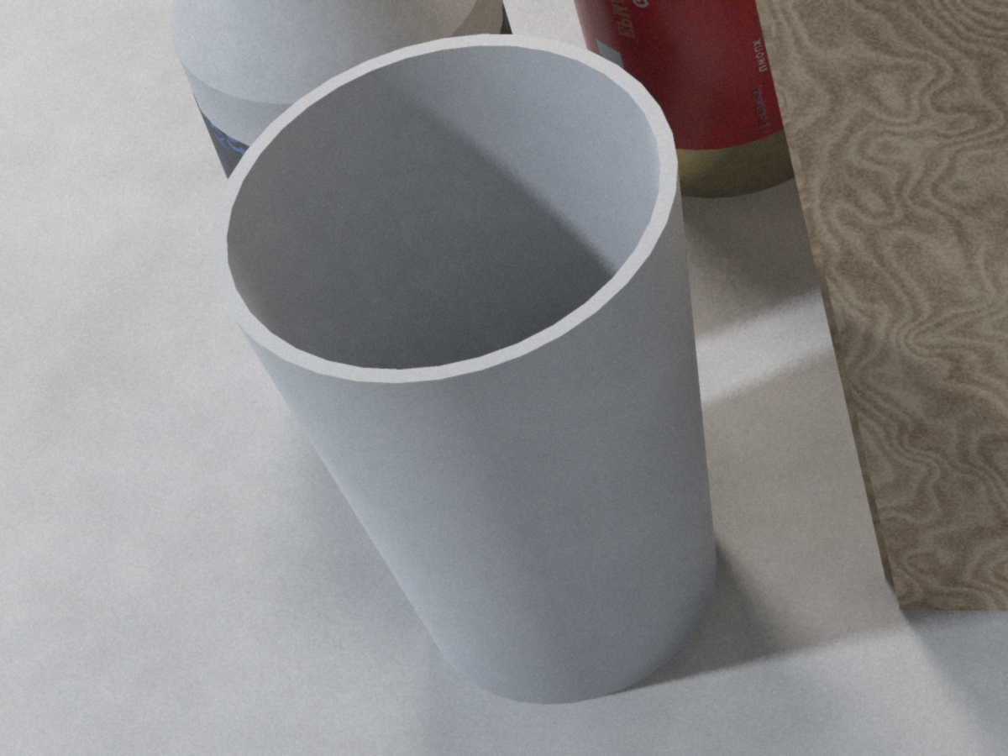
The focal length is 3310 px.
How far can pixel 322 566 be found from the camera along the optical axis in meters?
0.677

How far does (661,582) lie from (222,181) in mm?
187

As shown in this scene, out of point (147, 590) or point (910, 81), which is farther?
point (147, 590)

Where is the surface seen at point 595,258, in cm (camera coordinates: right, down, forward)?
(1.7, -2.3, 63.0)

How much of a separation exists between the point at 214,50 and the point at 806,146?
0.139 meters

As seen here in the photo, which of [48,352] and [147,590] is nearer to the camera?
[147,590]

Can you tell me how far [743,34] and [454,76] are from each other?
0.099 meters

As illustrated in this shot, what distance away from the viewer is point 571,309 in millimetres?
643

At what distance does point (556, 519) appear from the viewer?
1.934 ft

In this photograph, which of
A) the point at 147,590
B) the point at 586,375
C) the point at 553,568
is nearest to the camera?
the point at 586,375

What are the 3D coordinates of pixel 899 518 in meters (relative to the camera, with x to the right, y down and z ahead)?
(0.073, 0.026, 0.615)

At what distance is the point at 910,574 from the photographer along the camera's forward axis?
62.8 centimetres

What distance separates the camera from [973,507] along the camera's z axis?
0.609 meters

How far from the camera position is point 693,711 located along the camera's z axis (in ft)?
2.074

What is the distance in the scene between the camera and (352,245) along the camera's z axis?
0.623 metres

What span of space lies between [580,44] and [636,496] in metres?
0.193

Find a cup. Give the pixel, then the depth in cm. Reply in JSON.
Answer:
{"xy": [469, 256], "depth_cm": 63.7}

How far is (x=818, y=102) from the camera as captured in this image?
536mm
